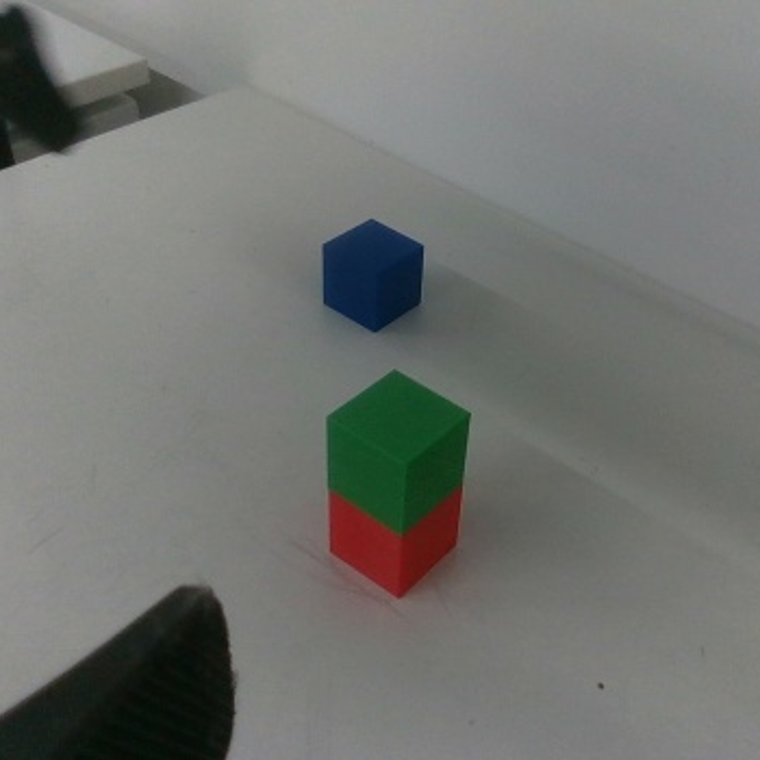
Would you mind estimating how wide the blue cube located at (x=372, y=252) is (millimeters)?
roughly 67 mm
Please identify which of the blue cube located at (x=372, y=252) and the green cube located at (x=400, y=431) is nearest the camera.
the green cube
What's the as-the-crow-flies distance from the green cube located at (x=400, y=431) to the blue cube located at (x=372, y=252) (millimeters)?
roughly 236 mm
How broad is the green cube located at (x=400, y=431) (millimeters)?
roughly 75 mm
